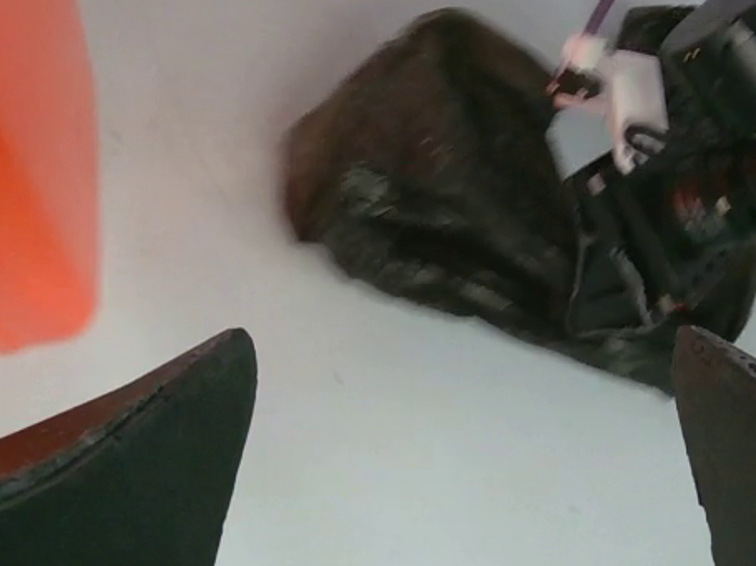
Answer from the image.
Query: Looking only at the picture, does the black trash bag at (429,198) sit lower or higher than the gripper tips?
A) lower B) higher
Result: B
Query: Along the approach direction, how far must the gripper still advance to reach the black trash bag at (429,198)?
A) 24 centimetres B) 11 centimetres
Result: A
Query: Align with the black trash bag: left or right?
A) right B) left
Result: B
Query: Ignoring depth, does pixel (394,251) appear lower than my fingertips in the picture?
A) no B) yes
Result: A
